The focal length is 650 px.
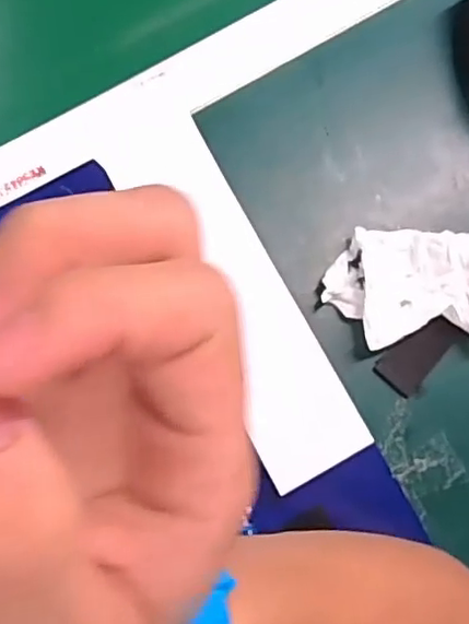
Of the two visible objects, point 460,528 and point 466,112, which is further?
point 466,112

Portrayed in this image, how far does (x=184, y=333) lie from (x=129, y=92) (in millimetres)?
315

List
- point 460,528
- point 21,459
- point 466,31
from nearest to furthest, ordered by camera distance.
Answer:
point 21,459 < point 460,528 < point 466,31

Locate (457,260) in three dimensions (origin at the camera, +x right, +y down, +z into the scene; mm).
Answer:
(128, -31, 381)

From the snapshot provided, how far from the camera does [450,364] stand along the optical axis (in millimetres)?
389

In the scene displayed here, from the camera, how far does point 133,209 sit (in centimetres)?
11.7

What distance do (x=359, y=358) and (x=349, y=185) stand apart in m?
0.110

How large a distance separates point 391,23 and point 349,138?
0.260 ft

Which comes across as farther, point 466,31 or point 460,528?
point 466,31

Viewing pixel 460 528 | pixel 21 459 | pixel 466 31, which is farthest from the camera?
pixel 466 31

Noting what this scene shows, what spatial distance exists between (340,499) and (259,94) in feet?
0.815

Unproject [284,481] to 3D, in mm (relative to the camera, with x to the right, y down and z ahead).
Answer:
(28, 93, 375)

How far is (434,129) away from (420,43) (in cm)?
5.7

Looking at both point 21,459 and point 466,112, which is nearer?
point 21,459

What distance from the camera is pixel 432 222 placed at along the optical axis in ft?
1.336

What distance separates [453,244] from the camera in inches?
15.02

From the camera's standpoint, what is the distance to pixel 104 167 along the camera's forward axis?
387mm

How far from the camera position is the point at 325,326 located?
388 millimetres

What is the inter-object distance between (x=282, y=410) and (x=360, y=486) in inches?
2.35

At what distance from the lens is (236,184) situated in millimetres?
400

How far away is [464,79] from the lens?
0.418 metres

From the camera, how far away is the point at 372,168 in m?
0.415

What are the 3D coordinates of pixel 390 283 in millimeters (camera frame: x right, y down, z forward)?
(90, -17, 382)
